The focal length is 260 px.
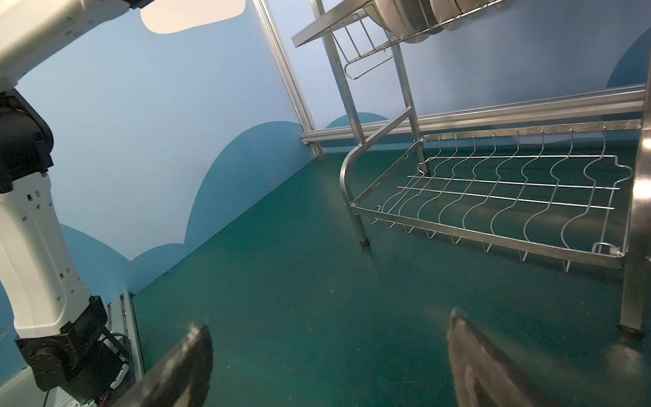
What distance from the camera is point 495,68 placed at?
490 millimetres

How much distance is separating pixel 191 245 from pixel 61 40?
0.58 m

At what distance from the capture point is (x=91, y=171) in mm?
606

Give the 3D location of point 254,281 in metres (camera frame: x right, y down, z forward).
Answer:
(-0.139, 0.141, 0.514)

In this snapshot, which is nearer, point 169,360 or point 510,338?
point 169,360

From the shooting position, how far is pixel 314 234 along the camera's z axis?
1.862ft

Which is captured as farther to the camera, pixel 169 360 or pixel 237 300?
pixel 237 300

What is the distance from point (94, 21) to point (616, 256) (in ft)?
1.71

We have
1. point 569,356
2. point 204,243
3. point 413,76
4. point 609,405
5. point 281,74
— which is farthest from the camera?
point 281,74

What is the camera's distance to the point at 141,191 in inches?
26.56

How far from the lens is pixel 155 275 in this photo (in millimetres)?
717

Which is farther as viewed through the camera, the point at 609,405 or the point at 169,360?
the point at 609,405

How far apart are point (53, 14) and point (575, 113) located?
0.68 meters

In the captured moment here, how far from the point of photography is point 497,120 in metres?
0.50

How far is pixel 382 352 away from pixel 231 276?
1.223 feet

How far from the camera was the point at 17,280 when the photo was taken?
1.019 feet

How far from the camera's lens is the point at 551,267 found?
30.9 cm

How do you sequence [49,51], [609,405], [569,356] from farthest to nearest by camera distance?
[49,51] > [569,356] > [609,405]

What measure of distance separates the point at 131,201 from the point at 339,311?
61.2 cm

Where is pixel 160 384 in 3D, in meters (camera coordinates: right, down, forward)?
(-0.044, 0.044, 0.070)

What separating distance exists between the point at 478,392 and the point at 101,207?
2.649ft

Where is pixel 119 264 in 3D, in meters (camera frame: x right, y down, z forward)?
(-0.527, 0.145, 0.664)

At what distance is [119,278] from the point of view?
0.67 m
